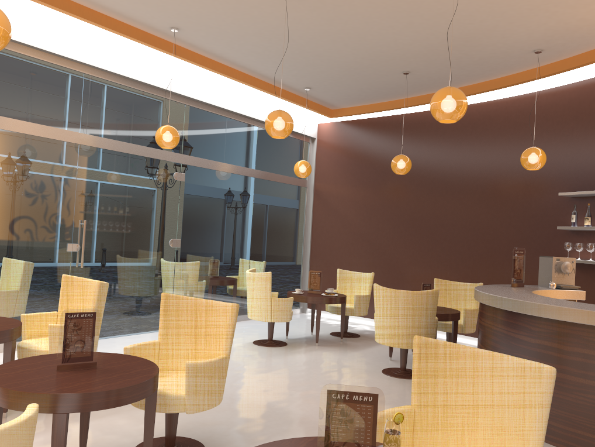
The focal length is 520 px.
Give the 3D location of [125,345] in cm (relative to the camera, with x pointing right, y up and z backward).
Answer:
(-218, -154, -656)

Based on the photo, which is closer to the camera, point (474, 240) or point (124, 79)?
point (124, 79)

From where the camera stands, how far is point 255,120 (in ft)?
29.8

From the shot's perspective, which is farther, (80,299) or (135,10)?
(135,10)

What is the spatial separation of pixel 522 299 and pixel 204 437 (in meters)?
2.65

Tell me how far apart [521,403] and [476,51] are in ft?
17.8

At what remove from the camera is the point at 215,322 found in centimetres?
376

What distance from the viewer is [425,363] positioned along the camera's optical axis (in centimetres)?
261

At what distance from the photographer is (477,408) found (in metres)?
2.50

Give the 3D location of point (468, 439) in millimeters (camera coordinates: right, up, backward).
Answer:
(825, -1043, -2503)

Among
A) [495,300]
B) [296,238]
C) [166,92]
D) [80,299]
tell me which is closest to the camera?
[495,300]

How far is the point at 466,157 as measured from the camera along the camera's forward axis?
8.35 metres

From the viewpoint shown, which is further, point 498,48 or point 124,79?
point 124,79

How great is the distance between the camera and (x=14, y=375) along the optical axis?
2706 millimetres

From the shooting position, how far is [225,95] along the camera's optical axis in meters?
8.37

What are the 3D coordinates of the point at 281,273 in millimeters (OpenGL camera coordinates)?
(-303, -942, -9770)

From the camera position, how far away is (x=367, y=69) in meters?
7.57

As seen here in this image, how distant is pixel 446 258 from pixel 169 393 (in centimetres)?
620

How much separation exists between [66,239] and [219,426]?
11.8 feet

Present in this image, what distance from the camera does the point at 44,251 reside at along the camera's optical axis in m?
6.21

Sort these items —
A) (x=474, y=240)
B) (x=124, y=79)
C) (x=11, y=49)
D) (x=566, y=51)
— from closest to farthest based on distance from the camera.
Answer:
(x=11, y=49), (x=566, y=51), (x=124, y=79), (x=474, y=240)

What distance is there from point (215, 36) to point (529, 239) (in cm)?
518

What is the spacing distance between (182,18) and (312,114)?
4190mm
